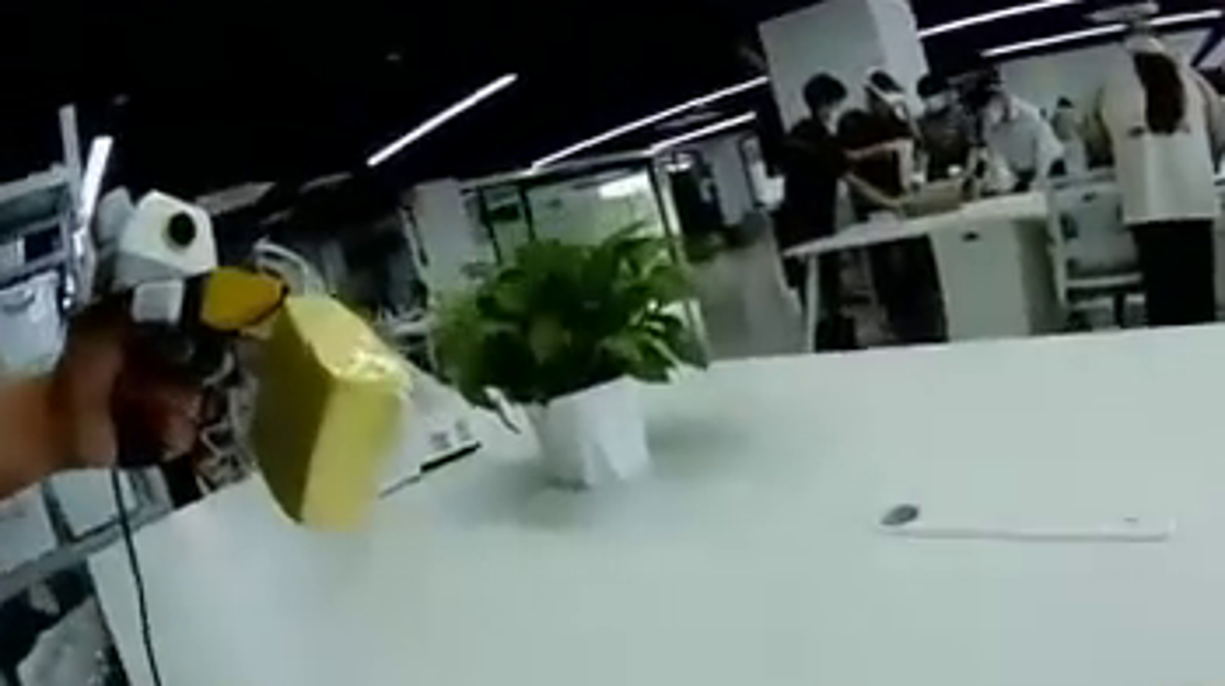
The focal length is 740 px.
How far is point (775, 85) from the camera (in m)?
5.788
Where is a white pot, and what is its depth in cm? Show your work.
Location: (586, 432)
Endpoints: (544, 450), (642, 423)
Size in pixels = √((642 - 544)² + (450 - 423)²) = 102 px
Actual size ≈ 13.3 cm
Distance from the camera = focal length · actual size / size in pixels = 740 · 13.3 / 102 = 96.5 cm
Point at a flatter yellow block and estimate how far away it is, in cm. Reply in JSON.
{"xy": [330, 379], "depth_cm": 27.4}
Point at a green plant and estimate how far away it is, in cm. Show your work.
Location: (579, 316)
Endpoints: (434, 340), (692, 293)
Size in pixels = √((692 - 434)² + (340 - 293)²) = 262 px
Actual size ≈ 34.0 cm
Distance from the camera = focal length · actual size / size in pixels = 740 · 34.0 / 262 = 96.0 cm
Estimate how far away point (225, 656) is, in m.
0.674
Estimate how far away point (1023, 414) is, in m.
0.795
